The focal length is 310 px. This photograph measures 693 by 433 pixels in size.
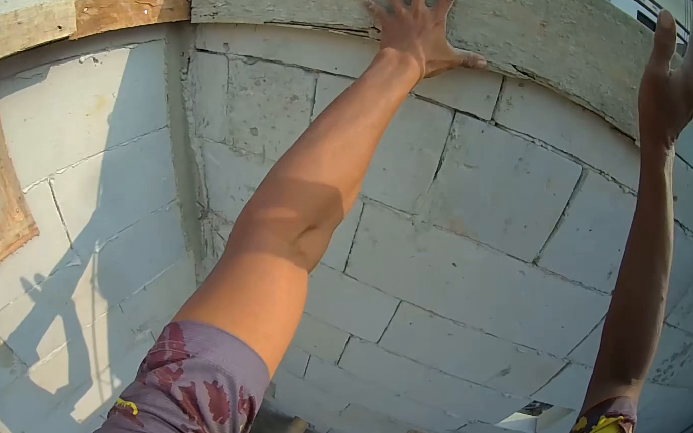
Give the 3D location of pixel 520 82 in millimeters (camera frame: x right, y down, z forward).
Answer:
(263, -186, 373)

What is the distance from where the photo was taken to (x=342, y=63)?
460mm

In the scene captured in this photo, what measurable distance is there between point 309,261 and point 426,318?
1.683ft

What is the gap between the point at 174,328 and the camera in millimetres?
164

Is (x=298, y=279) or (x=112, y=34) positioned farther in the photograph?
(x=112, y=34)

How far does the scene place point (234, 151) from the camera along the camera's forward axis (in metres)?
0.640

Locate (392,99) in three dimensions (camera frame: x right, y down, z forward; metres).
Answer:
(0.047, -0.111, 0.284)

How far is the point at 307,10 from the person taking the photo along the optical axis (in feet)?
1.279

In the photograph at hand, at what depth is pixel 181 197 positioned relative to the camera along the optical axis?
73.0 centimetres

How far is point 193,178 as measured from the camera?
71.7cm

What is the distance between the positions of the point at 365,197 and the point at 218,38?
1.413ft

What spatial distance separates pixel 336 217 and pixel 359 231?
1.185ft

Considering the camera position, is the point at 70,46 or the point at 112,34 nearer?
the point at 70,46

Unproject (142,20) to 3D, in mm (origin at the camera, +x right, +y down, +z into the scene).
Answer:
(-340, -337, 368)

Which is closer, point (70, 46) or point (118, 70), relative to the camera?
point (70, 46)

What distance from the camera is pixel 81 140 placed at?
15.92 inches

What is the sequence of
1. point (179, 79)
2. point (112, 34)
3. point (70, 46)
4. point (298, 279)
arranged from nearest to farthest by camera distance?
point (298, 279) < point (70, 46) < point (112, 34) < point (179, 79)

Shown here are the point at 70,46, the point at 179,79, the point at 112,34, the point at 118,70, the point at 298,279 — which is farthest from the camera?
the point at 179,79

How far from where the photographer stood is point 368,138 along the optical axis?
0.269 m

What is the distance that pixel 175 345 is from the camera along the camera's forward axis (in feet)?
0.498

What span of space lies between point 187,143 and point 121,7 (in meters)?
0.387

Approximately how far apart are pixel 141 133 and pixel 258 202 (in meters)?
0.512

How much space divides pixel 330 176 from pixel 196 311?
0.460 ft
